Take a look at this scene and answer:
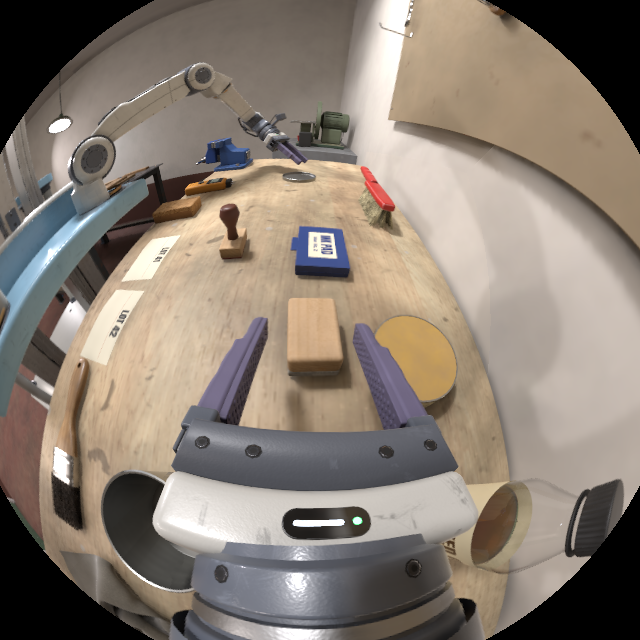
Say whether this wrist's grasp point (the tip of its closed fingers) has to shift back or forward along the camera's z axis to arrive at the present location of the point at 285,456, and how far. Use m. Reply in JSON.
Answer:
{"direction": "back", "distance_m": 0.119}

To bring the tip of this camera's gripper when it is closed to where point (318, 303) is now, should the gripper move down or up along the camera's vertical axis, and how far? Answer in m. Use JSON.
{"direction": "up", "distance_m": 0.025}

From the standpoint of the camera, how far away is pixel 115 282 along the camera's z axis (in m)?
0.26

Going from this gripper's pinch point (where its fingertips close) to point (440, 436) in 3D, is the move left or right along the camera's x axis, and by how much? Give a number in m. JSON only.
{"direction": "right", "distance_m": 0.046}

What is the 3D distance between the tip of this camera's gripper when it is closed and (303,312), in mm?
47

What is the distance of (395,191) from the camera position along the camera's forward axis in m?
0.52

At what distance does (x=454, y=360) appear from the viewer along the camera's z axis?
199mm

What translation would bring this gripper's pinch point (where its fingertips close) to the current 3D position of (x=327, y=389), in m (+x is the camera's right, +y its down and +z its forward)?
(0.014, 0.059, 0.033)

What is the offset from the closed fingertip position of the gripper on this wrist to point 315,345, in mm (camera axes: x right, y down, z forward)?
(3, 15, 22)

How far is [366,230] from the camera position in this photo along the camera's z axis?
39.6cm

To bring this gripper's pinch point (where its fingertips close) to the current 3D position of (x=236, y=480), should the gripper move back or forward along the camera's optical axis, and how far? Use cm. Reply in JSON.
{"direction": "back", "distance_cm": 12.8}

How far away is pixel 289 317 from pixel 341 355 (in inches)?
2.44

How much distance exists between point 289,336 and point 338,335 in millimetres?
45

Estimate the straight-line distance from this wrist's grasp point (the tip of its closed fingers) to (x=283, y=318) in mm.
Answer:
87

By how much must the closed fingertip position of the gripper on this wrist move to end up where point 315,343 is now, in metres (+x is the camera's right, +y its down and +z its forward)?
(0.003, 0.013, 0.024)

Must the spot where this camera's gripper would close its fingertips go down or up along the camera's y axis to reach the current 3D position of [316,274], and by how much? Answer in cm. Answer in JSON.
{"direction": "up", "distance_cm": 7.0}

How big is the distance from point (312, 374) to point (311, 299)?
0.08 m

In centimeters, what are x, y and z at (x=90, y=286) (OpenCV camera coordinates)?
(-65.9, -9.6, 36.6)

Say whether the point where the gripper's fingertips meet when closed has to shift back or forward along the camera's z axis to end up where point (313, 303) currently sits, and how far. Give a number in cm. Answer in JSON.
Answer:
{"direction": "forward", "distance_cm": 5.2}

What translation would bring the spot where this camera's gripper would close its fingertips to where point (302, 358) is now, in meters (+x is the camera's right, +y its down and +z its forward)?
(-0.008, 0.025, 0.014)
